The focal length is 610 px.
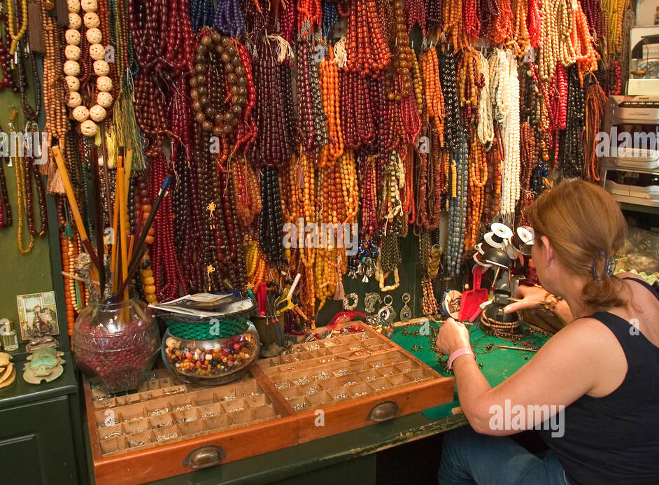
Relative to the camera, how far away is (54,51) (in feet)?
6.06

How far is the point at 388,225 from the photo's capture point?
8.50 feet

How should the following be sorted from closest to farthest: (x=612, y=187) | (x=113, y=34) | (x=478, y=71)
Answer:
(x=113, y=34), (x=478, y=71), (x=612, y=187)

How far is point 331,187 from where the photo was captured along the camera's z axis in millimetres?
2385

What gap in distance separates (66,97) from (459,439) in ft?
5.68

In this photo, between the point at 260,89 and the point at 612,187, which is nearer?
the point at 260,89

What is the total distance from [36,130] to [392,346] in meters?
1.44

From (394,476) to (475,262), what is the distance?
41.9 inches

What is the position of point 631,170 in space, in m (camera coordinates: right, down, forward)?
(1.45, -0.35, 2.99)

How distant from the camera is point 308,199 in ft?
7.70

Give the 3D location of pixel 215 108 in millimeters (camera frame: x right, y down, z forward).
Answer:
(-385, -453, 2083)

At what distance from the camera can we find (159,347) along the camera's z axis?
6.48 ft

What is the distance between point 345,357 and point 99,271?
2.97 feet

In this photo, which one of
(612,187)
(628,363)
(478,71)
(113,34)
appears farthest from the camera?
(612,187)

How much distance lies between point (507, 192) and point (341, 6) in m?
1.12

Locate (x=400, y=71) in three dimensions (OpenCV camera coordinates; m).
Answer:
(0.27, -0.65, 2.36)

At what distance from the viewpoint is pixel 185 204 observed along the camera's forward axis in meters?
2.13

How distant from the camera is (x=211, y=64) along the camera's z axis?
82.0 inches

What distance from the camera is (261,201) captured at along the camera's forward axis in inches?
88.3

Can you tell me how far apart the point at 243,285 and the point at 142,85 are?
2.51ft

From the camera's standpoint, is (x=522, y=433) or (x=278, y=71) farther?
(x=522, y=433)

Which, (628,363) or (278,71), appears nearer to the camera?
(628,363)

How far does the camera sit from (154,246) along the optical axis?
2.11m
